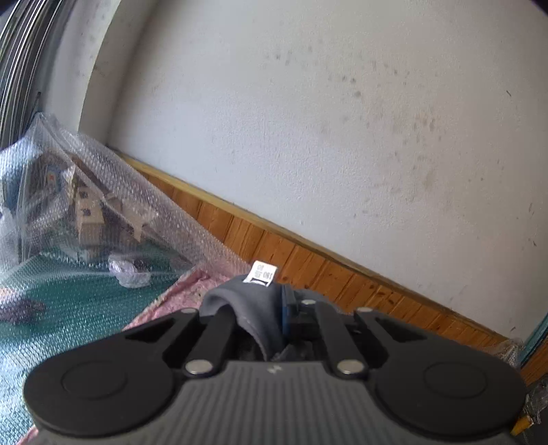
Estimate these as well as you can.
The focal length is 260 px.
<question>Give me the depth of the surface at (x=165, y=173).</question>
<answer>Somewhere near 65.2 cm.</answer>
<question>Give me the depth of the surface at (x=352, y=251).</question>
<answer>Somewhere near 65.3 cm.</answer>
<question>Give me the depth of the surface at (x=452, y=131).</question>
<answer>Somewhere near 47.2 cm.</answer>
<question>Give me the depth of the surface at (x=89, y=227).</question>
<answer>Somewhere near 47.5 cm.</answer>
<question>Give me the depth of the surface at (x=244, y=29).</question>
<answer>Somewhere near 45.6 cm.</answer>
